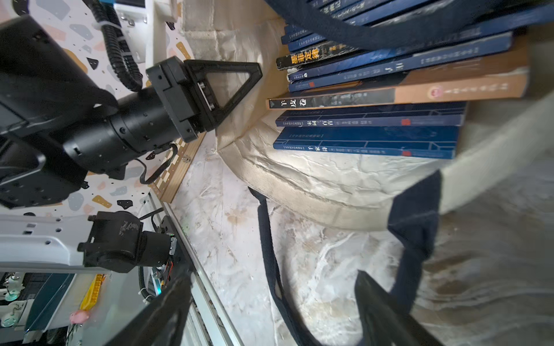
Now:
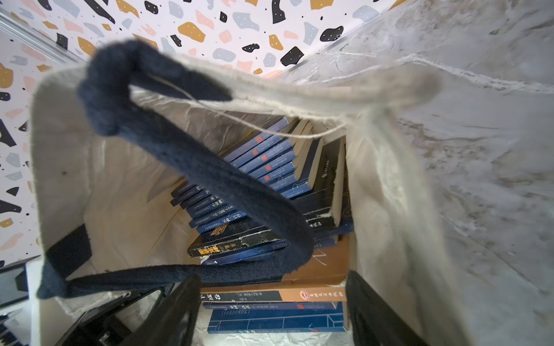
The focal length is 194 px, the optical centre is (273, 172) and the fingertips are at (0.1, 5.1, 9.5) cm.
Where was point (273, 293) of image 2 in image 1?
[384, 92]
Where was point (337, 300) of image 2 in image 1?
[486, 100]
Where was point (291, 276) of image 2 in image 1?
[421, 75]
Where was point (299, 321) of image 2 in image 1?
[387, 144]
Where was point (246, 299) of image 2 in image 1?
[341, 103]
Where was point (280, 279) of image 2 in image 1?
[403, 77]
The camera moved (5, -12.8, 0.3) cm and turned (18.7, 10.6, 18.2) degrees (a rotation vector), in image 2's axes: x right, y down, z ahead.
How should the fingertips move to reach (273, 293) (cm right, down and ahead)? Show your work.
In image 1: (384, 92)
Lens distortion: small, but non-square pixels can throw off triangulation
Depth by eye ~ 17.8 cm
Right of the camera ~ 0.0 cm
Down from the camera ~ 10.4 cm
From the fingertips = (right, down, depth) - fingertips = (0.0, 10.4, 17.8) - (0.1, 5.1, 9.5) = (-0.1, 5.3, 8.3) cm
Between the fingers? no
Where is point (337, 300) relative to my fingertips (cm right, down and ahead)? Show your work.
In image 1: (486, 100)
Lens distortion: small
Corrected for the turn = (486, 100) rotated by (-18.7, -10.6, -18.2) degrees = (390, 128)
Parallax in y = 128 - 300 = -172 px
Pixels from centre = 128 - 172 = -44 px
Depth = (focal length * move down - pixels from centre * move ahead) / parallax = (194 * (-12.8) - (-44) * 0.3) / (-172) = (-2483.2 - (-13.2)) / (-172) = -2470 / (-172) = 14.4 cm
Right of the camera ~ 4.8 cm
Down from the camera ~ 8.9 cm
From the fingertips = (right, down, depth) - fingertips = (4.8, 8.9, 14.4) - (0.1, 5.1, 9.5) = (4.7, 3.8, 4.9) cm
Between the fingers? no
